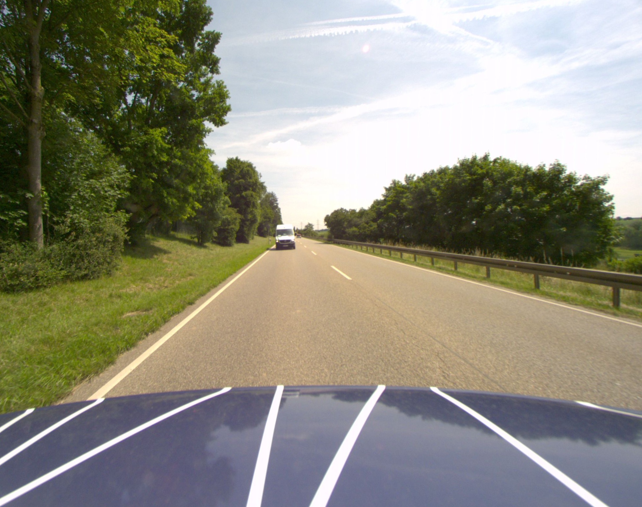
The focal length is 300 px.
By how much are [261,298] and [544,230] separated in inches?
837

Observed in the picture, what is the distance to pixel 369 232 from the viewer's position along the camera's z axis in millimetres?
43974

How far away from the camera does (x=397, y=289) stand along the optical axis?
918cm

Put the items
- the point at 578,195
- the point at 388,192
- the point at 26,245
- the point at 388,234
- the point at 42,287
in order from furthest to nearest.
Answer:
the point at 388,234, the point at 388,192, the point at 578,195, the point at 26,245, the point at 42,287

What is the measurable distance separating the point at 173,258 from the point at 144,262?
2835 mm

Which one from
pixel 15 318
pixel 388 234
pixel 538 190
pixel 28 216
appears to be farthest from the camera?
pixel 388 234

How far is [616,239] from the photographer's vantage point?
2323 centimetres

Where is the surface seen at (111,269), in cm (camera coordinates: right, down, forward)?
(-806, 61, 1048)

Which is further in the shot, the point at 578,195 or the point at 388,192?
the point at 388,192

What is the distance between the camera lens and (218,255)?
72.9 feet

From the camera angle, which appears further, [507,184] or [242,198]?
[242,198]

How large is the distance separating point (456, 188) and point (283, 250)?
1685 centimetres

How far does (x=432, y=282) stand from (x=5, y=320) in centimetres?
1171

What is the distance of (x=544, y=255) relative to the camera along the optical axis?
2231cm

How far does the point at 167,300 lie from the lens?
23.9 feet

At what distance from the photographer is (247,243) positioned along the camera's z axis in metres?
48.1

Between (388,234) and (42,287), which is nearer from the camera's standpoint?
(42,287)

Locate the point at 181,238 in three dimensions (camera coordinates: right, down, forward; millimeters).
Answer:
(-15044, -1592, 29921)

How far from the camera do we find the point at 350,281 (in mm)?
10503

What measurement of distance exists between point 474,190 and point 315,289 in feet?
77.7

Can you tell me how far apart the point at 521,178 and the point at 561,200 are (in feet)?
13.3

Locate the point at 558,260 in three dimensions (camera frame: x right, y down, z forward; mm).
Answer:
(15643, 408, 22724)

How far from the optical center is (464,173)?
94.0 feet
